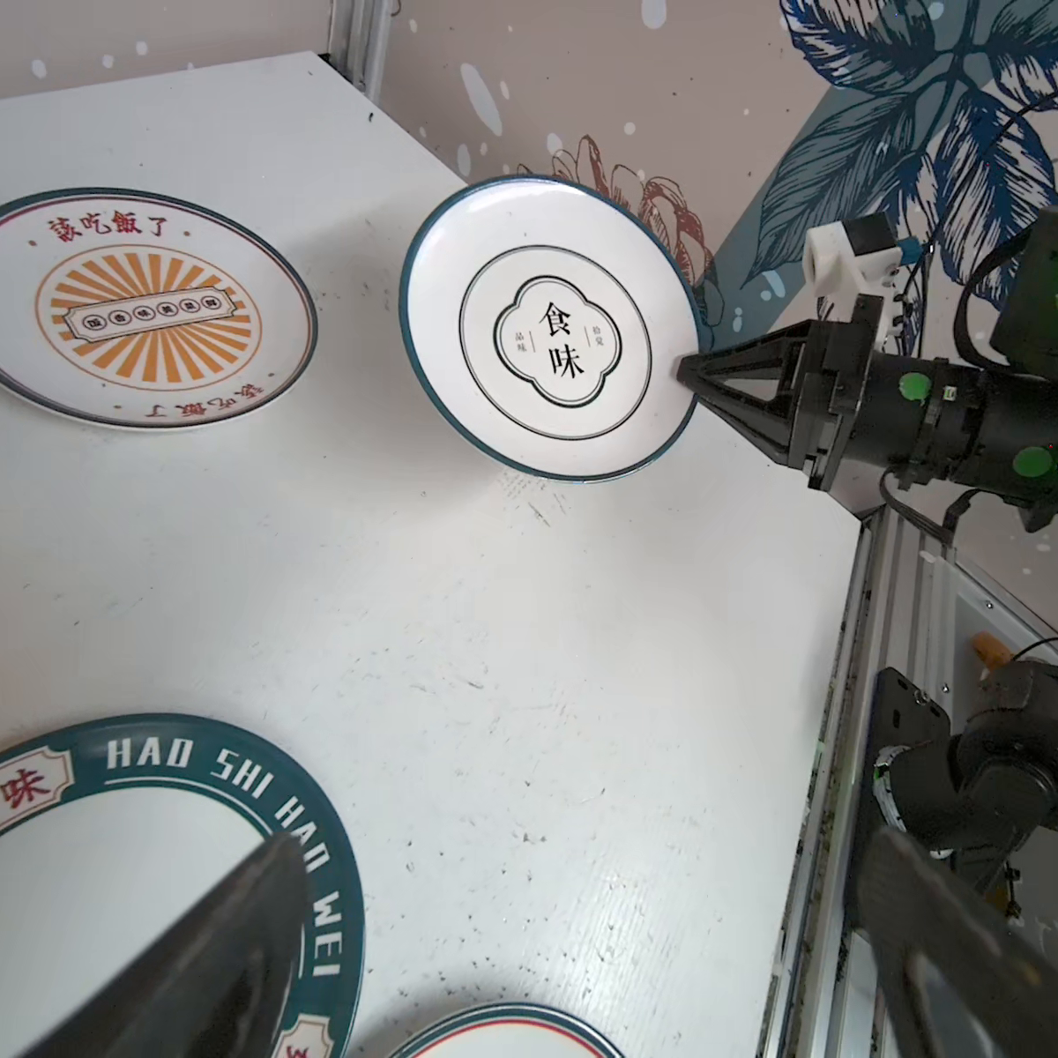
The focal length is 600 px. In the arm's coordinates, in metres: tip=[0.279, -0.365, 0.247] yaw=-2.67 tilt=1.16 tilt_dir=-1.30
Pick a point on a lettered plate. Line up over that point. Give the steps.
Lettered plate: pixel (548, 324)
Spot straight below the gripper: (365, 947)
Offset right in the picture ≈ 0.029 m
Offset up in the picture ≈ 0.275 m
Picture right, in the arm's axes = (cos(yaw), sin(yaw)) = (cos(-2.67), sin(-2.67)) = (-0.891, -0.454)
Picture up, in the arm's axes = (-sin(yaw), cos(yaw)) = (0.454, -0.891)
Move = offset right × picture right + offset up × picture up = 0.029 × (-0.891, -0.454) + 0.275 × (0.454, -0.891) = (0.099, -0.258) m
Target = tip + move = (0.279, -0.365) + (0.099, -0.258) = (0.378, -0.623) m
Distance to move = √(0.099² + (-0.258)²) = 0.276 m
Lined up before the move (within 0.02 m)? 0.276 ≥ 0.02, so no
